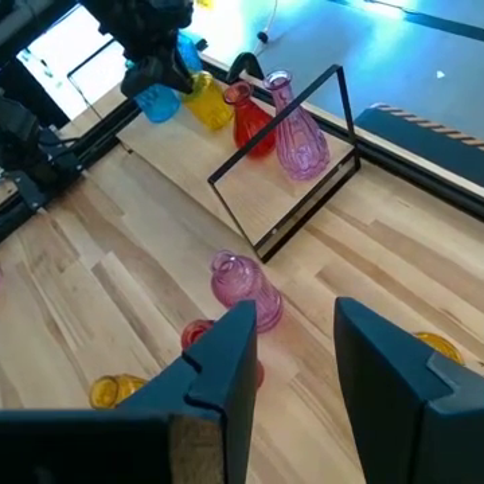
Looking down the gripper's axis, the fingertips are behind the ribbed pink vase located at (238, 281) by 0.334m.
Centering the tool tip on the ribbed pink vase located at (238, 281) calls for a sideways translation of 0.030m left.
